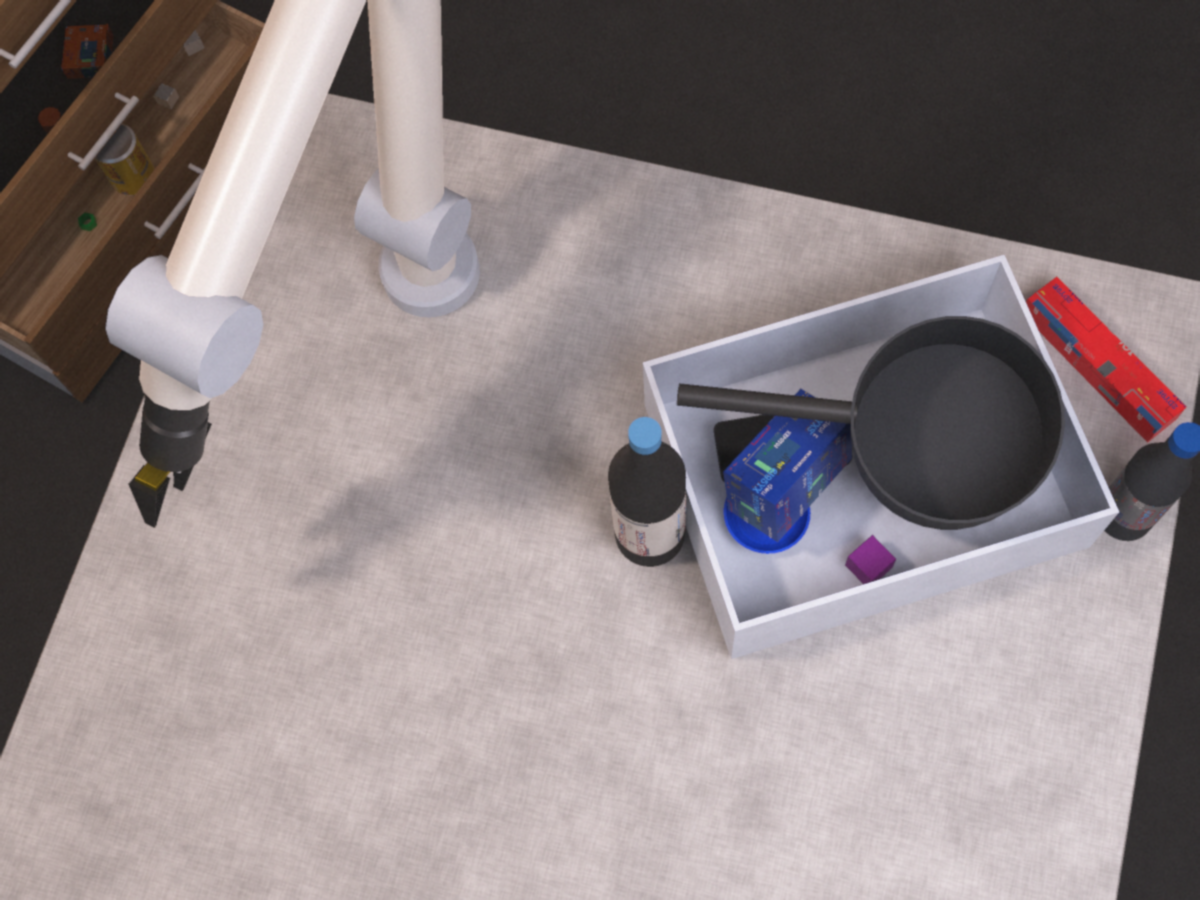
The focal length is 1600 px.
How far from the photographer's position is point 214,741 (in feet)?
5.47

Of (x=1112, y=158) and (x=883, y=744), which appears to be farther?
(x=1112, y=158)

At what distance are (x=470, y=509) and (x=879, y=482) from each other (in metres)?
0.44

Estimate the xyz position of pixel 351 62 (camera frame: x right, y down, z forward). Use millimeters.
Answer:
(-447, -696, 2879)

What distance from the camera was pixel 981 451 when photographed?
1626 mm

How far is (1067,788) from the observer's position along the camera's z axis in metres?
1.61

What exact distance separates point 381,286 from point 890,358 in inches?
23.49

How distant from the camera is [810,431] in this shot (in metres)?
1.62

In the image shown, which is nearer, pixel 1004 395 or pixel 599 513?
pixel 1004 395

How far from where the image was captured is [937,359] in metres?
1.64

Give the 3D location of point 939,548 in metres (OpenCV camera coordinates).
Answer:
(0.361, 0.105, 1.703)

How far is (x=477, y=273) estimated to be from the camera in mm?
1824

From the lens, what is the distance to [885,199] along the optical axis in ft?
8.97

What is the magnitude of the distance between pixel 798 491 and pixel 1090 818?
437mm

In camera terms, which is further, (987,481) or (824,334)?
(824,334)

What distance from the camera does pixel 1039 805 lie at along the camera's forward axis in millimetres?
1608

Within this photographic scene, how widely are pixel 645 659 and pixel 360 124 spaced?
73.7 centimetres
